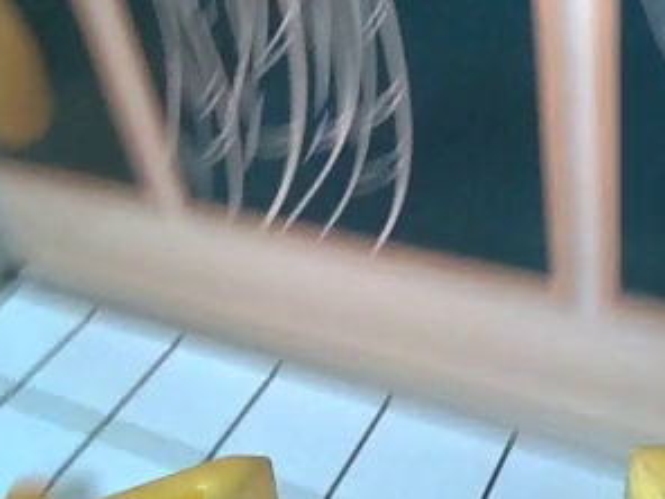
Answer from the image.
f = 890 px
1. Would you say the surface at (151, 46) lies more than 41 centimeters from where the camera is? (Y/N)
Y
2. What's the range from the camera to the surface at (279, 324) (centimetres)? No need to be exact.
about 76 centimeters
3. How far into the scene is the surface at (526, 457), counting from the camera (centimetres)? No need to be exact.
about 61 centimeters
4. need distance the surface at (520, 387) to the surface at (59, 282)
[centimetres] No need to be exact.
about 46 centimeters
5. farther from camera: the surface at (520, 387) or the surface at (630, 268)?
the surface at (520, 387)
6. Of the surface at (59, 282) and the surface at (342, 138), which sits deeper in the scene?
the surface at (59, 282)
